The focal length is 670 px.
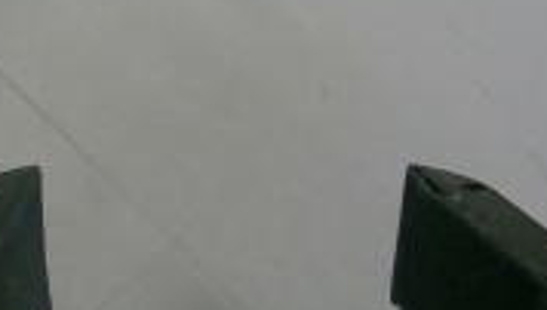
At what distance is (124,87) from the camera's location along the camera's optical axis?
17.6 centimetres

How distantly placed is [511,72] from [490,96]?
13 millimetres

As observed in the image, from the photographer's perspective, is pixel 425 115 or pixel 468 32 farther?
pixel 468 32

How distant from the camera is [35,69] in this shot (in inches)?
6.83

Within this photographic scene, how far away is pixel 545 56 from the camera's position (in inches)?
8.29

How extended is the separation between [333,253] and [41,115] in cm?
8.1

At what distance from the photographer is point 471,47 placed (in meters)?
0.207

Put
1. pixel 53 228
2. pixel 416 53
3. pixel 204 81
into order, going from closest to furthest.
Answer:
pixel 53 228 < pixel 204 81 < pixel 416 53

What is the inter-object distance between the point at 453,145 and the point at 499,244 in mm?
107

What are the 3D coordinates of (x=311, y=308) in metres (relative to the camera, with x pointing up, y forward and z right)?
(-0.034, 0.151, 0.008)

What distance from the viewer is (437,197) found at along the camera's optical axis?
9.3 cm

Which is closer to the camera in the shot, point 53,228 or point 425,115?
point 53,228

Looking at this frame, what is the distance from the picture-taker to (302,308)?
151 millimetres

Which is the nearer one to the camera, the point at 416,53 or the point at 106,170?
the point at 106,170

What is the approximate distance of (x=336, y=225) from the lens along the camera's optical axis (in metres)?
0.165

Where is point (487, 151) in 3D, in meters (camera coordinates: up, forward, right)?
(0.001, 0.186, 0.054)

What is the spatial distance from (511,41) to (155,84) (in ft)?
0.352

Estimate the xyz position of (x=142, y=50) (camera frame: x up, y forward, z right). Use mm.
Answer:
(29, 184, -37)

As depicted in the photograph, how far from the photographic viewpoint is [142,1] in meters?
0.194

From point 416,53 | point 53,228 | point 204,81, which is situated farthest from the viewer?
point 416,53

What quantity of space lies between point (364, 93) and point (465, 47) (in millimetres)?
38

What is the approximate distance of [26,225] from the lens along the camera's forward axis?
3.43 inches

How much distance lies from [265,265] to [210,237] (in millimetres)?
14
